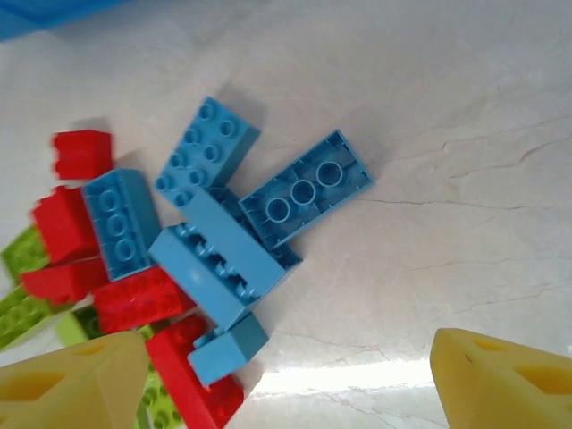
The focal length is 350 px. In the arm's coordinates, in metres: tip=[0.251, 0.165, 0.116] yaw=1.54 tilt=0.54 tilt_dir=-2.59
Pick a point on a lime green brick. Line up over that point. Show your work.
Lime green brick: pixel (24, 255)
Going straight down, the gripper lands at: (346, 276)
Offset right in the picture ≈ -0.235 m
Offset up in the picture ≈ 0.006 m
Picture right, in the arm's axes = (cos(yaw), sin(yaw)) = (cos(1.54), sin(1.54)) = (0.031, 1.000)
Picture up, in the arm's axes = (-sin(yaw), cos(yaw)) = (-1.000, 0.031)
Move = offset right × picture right + offset up × picture up = -0.235 × (0.031, 1.000) + 0.006 × (-1.000, 0.031) = (-0.013, -0.235) m
Target = tip + move = (0.251, 0.165) + (-0.013, -0.235) = (0.238, -0.070) m
Length of the move = √((-0.013)² + (-0.235)²) = 0.235 m
Lined up before the move (within 0.02 m)? 0.235 ≥ 0.02, so no
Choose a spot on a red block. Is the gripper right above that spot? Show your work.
Red block: pixel (84, 155)
Going straight down, the gripper lands at: (346, 276)
Offset right in the picture ≈ -0.163 m
Offset up in the picture ≈ 0.073 m
Picture right, in the arm's axes = (cos(yaw), sin(yaw)) = (cos(1.54), sin(1.54)) = (0.031, 1.000)
Picture up, in the arm's axes = (-sin(yaw), cos(yaw)) = (-1.000, 0.031)
Move = offset right × picture right + offset up × picture up = -0.163 × (0.031, 1.000) + 0.073 × (-1.000, 0.031) = (-0.078, -0.161) m
Target = tip + move = (0.251, 0.165) + (-0.078, -0.161) = (0.173, 0.004) m
Length of the move = √((-0.078)² + (-0.161)²) = 0.179 m
Lined up (within 0.02 m)? 0.179 ≥ 0.02, so no
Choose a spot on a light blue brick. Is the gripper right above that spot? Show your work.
Light blue brick: pixel (118, 198)
Going straight down, the gripper lands at: (346, 276)
Offset right in the picture ≈ -0.134 m
Offset up in the picture ≈ 0.045 m
Picture right, in the arm's axes = (cos(yaw), sin(yaw)) = (cos(1.54), sin(1.54)) = (0.031, 1.000)
Picture up, in the arm's axes = (-sin(yaw), cos(yaw)) = (-1.000, 0.031)
Move = offset right × picture right + offset up × picture up = -0.134 × (0.031, 1.000) + 0.045 × (-1.000, 0.031) = (-0.049, -0.133) m
Target = tip + move = (0.251, 0.165) + (-0.049, -0.133) = (0.202, 0.032) m
Length of the move = √((-0.049)² + (-0.133)²) = 0.142 m
Lined up (within 0.02 m)? 0.142 ≥ 0.02, so no
